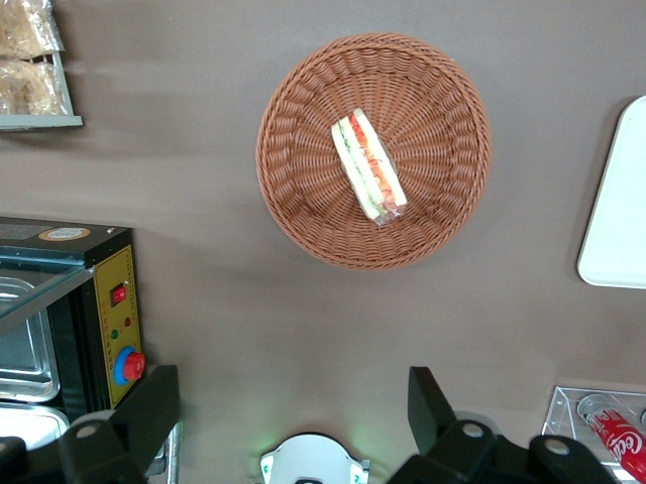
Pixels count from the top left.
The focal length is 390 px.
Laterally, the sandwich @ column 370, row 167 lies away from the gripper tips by 6.6 cm right.
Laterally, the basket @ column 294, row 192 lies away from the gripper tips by 3.0 cm left.
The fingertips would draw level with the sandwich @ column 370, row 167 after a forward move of 30.6 cm.
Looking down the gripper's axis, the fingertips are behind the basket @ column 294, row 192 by 40.0 cm.
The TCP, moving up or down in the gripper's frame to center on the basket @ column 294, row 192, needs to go 6.4 cm up.
